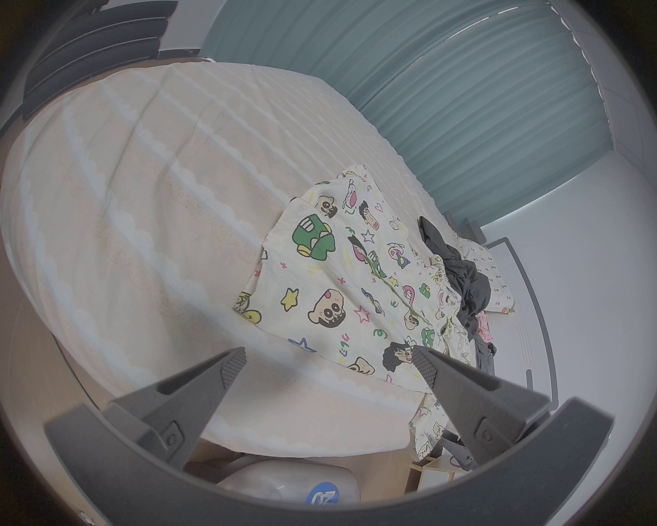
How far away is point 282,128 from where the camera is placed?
0.936 feet

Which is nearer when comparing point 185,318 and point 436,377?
point 436,377

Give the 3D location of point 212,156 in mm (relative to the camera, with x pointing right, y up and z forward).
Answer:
(-135, 125, 165)

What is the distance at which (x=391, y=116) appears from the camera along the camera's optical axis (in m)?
1.086

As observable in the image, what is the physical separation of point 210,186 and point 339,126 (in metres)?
0.545

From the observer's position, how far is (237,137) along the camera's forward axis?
0.201 meters

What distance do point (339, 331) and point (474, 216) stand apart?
2.150m

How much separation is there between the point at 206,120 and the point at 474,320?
0.919m

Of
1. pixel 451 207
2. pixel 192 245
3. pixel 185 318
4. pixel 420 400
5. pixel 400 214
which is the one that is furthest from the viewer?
pixel 451 207

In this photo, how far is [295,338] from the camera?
15.0 centimetres

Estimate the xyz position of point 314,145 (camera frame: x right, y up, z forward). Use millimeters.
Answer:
(-27, 251, 335)

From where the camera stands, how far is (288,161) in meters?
0.253

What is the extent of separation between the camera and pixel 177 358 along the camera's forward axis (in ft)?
0.295

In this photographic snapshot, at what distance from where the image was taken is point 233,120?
8.25 inches

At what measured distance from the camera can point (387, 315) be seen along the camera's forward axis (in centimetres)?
25.2

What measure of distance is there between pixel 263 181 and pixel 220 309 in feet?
0.527

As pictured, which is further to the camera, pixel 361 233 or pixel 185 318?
pixel 361 233

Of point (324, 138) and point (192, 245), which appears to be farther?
point (324, 138)

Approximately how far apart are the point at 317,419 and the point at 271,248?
0.554 ft

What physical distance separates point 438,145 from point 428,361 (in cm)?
170.6

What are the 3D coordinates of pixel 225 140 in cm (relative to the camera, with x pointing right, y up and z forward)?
(-13.5, 16.2, 18.6)

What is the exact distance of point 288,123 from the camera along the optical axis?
30.7 cm

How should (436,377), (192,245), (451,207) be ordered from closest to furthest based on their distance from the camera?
(436,377)
(192,245)
(451,207)
